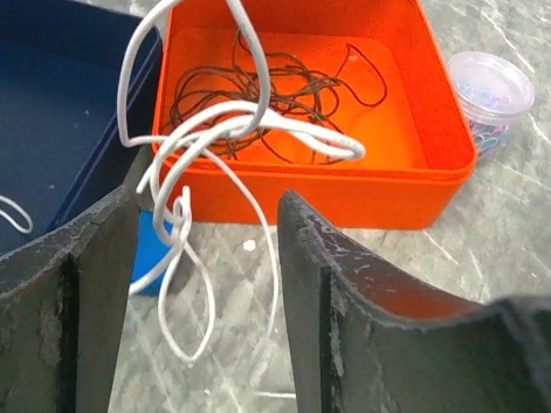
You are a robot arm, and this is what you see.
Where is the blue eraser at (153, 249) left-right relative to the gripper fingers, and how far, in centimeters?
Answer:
Left 3.3 cm
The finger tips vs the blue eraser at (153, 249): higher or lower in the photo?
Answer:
Higher
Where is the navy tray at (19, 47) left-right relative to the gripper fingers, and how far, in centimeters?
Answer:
Left 15.6 cm
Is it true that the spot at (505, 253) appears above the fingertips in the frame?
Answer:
No
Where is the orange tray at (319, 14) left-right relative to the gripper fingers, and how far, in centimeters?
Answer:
Right 7.9 cm
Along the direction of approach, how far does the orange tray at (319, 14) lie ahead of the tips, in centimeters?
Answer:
25.9 cm
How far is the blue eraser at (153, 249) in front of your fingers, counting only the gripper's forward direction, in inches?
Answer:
1.8 in
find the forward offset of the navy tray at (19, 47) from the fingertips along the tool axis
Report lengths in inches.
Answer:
8.6 in
